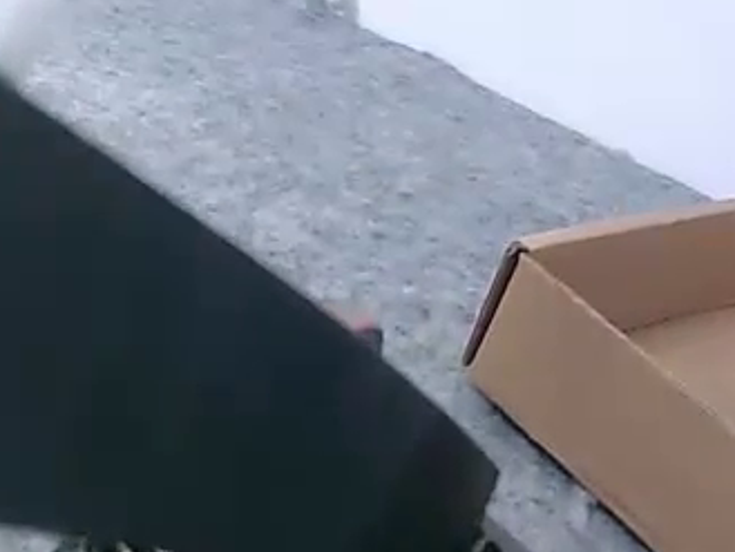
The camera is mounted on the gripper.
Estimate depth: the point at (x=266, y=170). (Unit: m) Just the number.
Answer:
0.343
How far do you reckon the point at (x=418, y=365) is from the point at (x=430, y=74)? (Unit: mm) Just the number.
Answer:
229
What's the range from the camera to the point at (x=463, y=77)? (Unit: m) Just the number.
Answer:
0.476
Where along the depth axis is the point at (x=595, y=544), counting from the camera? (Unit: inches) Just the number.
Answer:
9.0
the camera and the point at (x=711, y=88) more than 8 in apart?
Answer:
Yes.
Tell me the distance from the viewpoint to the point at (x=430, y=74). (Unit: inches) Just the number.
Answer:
18.3
